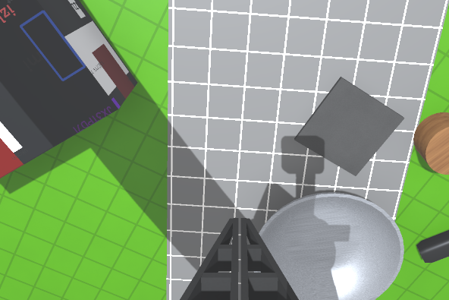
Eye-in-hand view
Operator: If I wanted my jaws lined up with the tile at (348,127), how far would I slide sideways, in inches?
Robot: right 3.6 in
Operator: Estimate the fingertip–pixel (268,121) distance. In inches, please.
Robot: ~8.5 in
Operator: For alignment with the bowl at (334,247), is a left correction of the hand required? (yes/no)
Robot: no
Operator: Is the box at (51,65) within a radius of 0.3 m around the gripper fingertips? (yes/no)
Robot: yes
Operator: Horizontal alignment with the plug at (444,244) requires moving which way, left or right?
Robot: right
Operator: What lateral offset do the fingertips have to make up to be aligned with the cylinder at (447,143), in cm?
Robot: right 16.6 cm
